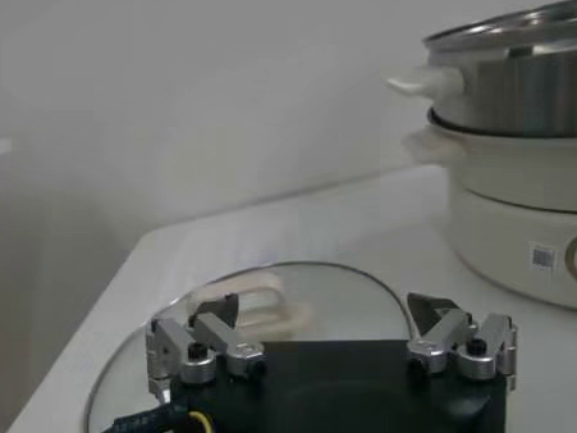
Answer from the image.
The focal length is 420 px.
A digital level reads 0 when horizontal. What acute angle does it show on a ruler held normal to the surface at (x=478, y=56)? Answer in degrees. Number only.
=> 2
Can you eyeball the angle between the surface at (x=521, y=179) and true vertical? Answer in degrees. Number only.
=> 4
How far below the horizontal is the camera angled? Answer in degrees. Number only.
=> 22
